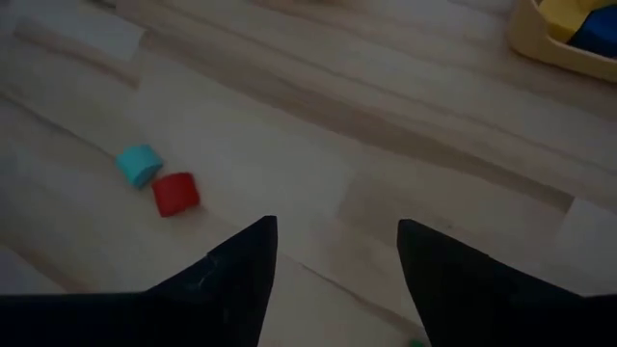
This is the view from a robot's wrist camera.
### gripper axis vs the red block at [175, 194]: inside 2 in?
no

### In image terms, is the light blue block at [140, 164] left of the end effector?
yes

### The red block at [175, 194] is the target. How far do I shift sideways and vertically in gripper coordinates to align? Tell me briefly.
Move 5.1 in left and 2.2 in down.

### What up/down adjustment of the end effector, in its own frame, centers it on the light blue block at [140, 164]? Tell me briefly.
You'd move 1.4 in down.

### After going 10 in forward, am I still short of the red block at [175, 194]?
no

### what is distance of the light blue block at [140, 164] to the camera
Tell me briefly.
Somewhere near 11.4 in.

